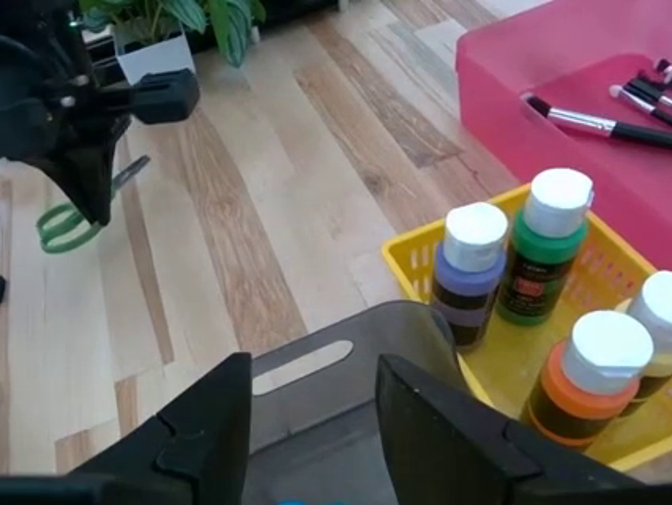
lateral offset of the translucent grey plastic bin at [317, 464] from the gripper fingers? Give it in centimeters. Number only. Positive means right. +1.7
how far do the fingers have to go forward to get to the translucent grey plastic bin
Give it in centimeters. Number only. 13.8
Tell me the gap between the fingertips and the brush at [570, 119]. Give it in centimeters. Number only. 38.5
